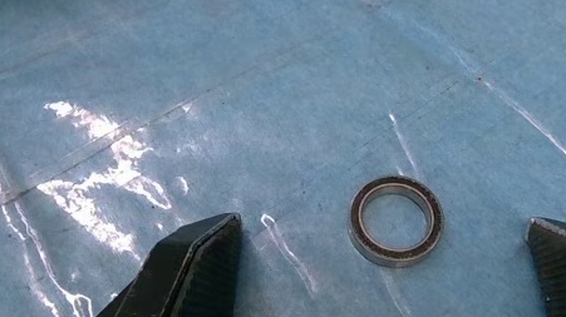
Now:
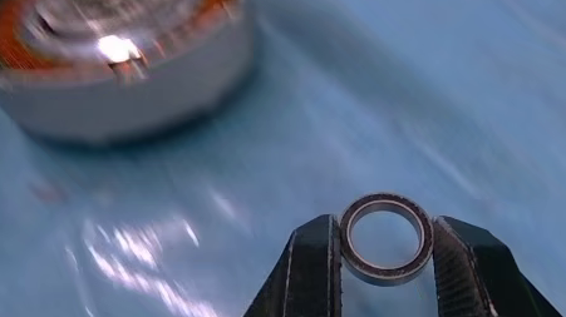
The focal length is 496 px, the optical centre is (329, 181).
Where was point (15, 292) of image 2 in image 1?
out of view
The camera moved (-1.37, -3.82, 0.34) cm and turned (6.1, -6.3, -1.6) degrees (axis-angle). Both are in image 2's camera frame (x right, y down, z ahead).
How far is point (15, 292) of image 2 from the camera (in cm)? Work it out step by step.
Same point in image 1: out of view, so can't triangulate
Estimated depth ≈ 12.9 cm
